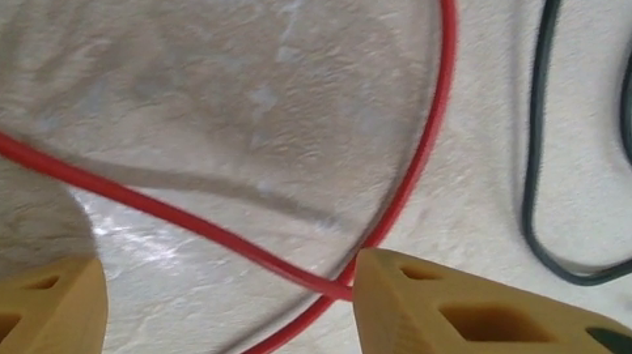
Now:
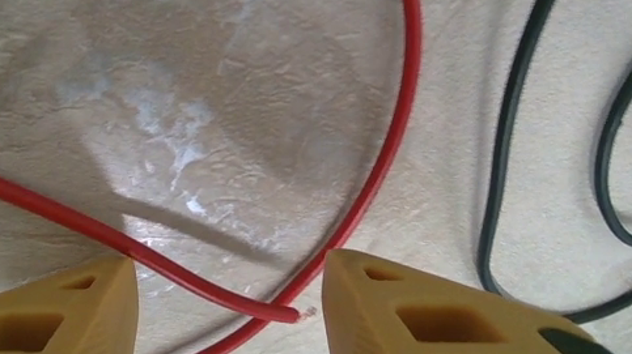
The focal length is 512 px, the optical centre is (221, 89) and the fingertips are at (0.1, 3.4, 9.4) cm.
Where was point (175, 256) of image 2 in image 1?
[248, 239]
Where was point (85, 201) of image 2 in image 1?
[166, 191]
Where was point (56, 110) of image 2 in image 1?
[138, 107]
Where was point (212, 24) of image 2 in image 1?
[270, 14]
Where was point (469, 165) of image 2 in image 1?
[504, 128]
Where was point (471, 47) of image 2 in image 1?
[497, 16]
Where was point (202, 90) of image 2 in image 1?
[264, 77]
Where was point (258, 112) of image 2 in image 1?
[315, 94]
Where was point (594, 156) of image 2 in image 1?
[617, 109]
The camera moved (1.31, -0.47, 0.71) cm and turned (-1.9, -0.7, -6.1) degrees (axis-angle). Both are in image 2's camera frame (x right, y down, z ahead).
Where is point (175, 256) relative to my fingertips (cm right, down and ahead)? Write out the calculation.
In image 1: (248, 239)
Lens distortion: small
Without the rotation = (248, 239) rotated by (1.9, 0.7, 6.1) degrees = (239, 223)
Disparity in x = 239 - 175 = 64 px
Pixels from centre = 239 - 221 = 18 px
Depth = (focal length * move right - pixels from centre * move ahead) / disparity = (512 * 1.31 - 18 * 0.71) / 64 = (670.72 - 12.78) / 64 = 657.94 / 64 = 10.3 cm
Right of the camera = (x - centre x) * depth / focal length = (175 - 221) * 10.3 / 512 = -0.9 cm
Down from the camera = (y - centre y) * depth / focal length = (256 - 89) * 10.3 / 512 = 3.4 cm
Offset = (right, down, depth) - fingertips = (-0.9, 3.4, 10.3) - (0.1, 3.4, 9.4) = (-1.0, 0.0, 0.9) cm
Is that point where the fingertips would close? maybe
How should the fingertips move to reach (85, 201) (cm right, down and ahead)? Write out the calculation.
In image 1: (166, 191)
Lens distortion: small
Without the rotation = (166, 191) rotated by (1.9, 0.7, 6.1) degrees = (163, 167)
Disparity in x = 163 - 85 = 78 px
Pixels from centre = 163 - 221 = -58 px
Depth = (focal length * move right - pixels from centre * move ahead) / disparity = (512 * 1.31 - (-58) * 0.71) / 78 = (670.72 - (-41.18)) / 78 = 711.9 / 78 = 9.1 cm
Right of the camera = (x - centre x) * depth / focal length = (85 - 221) * 9.1 / 512 = -2.4 cm
Down from the camera = (y - centre y) * depth / focal length = (201 - 89) * 9.1 / 512 = 2.0 cm
Offset = (right, down, depth) - fingertips = (-2.4, 2.0, 9.1) - (0.1, 3.4, 9.4) = (-2.5, -1.4, -0.3) cm
Is that point where the fingertips would close? maybe
